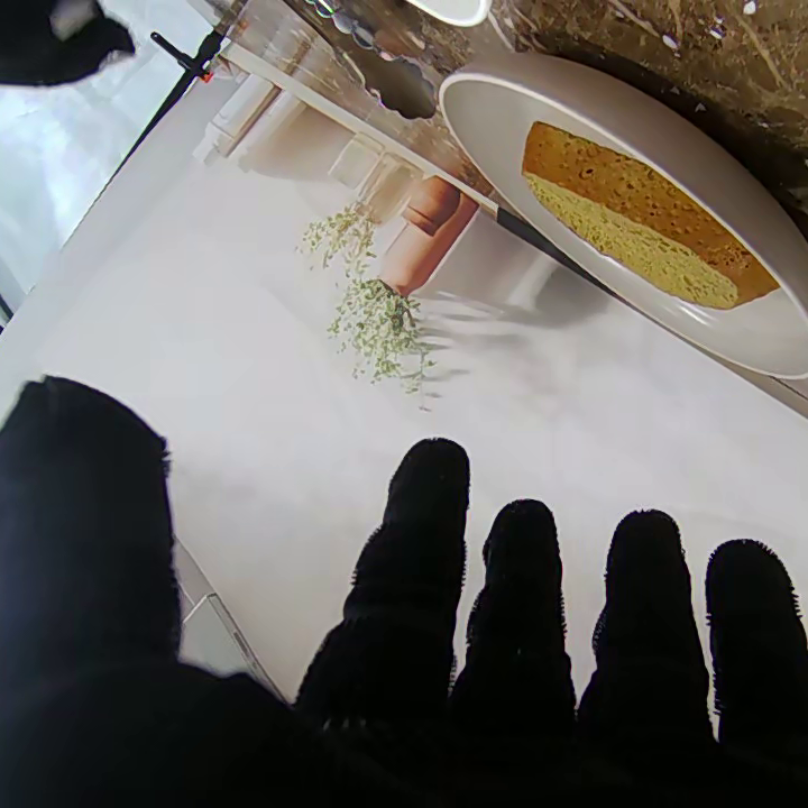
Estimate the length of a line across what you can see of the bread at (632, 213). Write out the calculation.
Real size ≈ 15.1 cm
Endpoints: (526, 143), (756, 296)
Apparent size = √((756 - 526)² + (296 - 143)²) = 276 px
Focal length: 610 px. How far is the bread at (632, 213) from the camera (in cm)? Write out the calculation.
Distance = focal length × real size / apparent size = 610 × 15.1 / 276 = 33.4 cm
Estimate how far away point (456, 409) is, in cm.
78.7
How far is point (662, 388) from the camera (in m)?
0.70
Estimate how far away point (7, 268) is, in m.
1.68
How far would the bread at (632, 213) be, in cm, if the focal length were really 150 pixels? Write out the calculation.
Distance = focal length × real size / apparent size = 150 × 15.1 / 276 = 8.2 cm
